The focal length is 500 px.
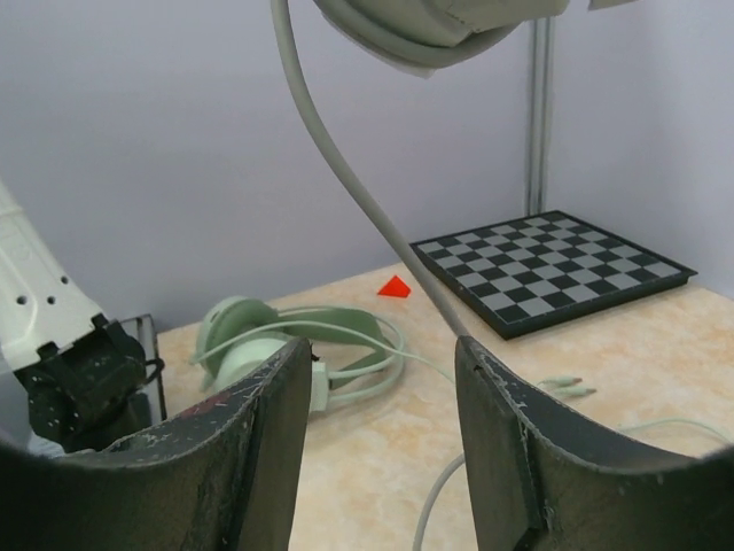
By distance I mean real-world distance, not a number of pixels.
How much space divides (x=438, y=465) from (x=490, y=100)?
0.650 meters

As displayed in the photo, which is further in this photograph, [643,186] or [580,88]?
[580,88]

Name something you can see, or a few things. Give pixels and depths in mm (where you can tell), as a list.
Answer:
- red triangle [395,288]: 752 mm
- cable [346,172]

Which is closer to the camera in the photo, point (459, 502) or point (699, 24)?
point (459, 502)

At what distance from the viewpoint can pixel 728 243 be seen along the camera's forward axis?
64.6cm

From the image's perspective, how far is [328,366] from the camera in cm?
60.7

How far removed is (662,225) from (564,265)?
0.172 metres

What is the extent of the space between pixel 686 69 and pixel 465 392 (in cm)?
72.7

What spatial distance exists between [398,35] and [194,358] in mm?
424

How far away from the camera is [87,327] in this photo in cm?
41.4

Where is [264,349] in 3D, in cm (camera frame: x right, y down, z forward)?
(-9.7, 7.1, 48.0)

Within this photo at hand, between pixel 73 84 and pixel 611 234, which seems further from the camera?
pixel 611 234

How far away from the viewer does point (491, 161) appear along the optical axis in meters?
0.906

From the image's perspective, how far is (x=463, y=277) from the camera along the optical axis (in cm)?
72.8

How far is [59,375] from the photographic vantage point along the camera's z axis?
15.40 inches

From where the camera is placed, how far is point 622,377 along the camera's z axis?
524 millimetres

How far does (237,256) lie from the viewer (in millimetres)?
786

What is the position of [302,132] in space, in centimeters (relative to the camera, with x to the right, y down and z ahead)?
(-9.6, -21.4, 75.3)
